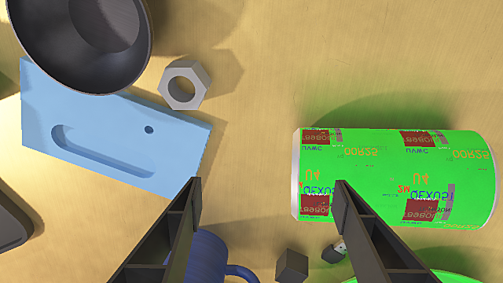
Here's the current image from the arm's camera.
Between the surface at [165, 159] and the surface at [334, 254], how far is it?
17.8 cm
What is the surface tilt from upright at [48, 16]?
40°
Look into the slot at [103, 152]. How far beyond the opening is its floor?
0.6 cm
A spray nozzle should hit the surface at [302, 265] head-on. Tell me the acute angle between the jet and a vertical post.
90°
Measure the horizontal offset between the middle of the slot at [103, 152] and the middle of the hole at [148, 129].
5.1 cm
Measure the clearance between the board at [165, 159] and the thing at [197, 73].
1.0 cm
